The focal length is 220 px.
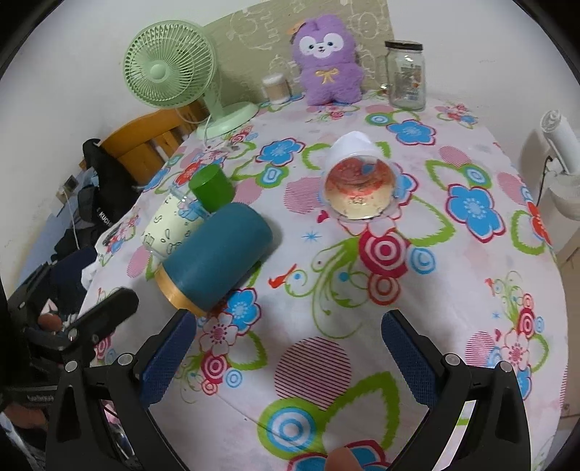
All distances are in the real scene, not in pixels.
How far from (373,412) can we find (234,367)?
0.117 metres

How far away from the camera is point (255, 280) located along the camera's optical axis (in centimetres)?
20.8

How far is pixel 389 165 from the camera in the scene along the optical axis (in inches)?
6.49

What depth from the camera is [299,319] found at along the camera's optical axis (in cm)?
17.5

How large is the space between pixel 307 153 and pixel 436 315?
0.263 m

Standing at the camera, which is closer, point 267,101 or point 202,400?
point 202,400

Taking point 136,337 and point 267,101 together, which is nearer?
point 136,337

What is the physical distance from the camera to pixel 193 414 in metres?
0.145

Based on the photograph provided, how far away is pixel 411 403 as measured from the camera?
0.370 ft

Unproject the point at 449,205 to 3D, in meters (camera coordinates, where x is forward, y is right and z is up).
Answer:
(0.191, 0.172, 0.045)

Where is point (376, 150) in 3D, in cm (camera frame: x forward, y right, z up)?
(17.5, 7.8, 8.7)

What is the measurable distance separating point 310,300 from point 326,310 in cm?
1.6

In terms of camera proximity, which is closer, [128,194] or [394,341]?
[394,341]

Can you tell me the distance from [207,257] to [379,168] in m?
0.189

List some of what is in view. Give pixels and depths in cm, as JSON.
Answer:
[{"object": "white sleeve", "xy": [351, 145], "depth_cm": 18.1}]

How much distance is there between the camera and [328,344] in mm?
158

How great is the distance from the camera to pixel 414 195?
0.211 m

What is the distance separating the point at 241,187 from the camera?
0.974 ft
